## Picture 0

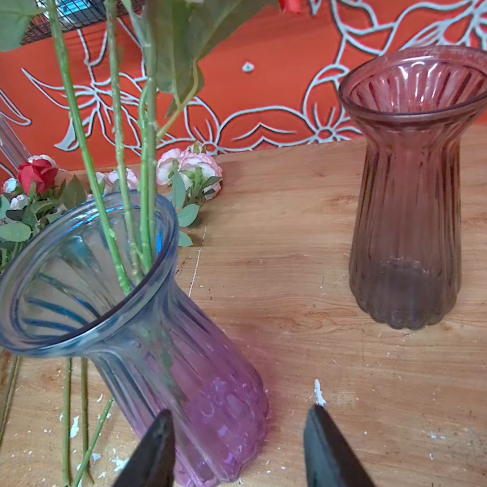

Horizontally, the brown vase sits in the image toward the right.
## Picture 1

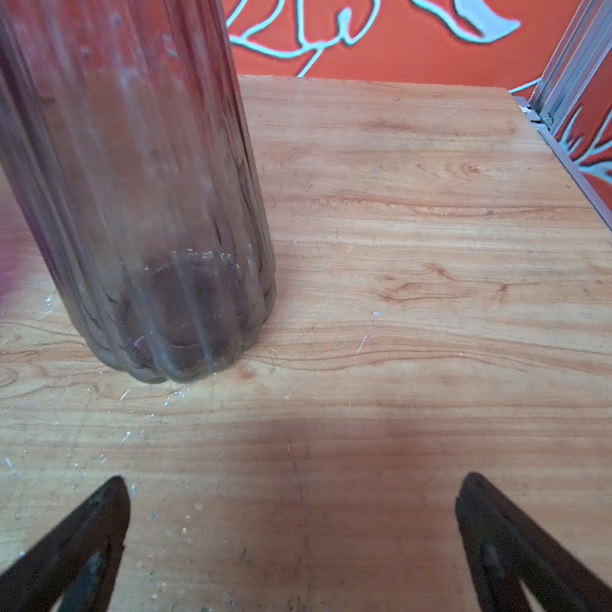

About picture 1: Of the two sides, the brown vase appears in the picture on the left.
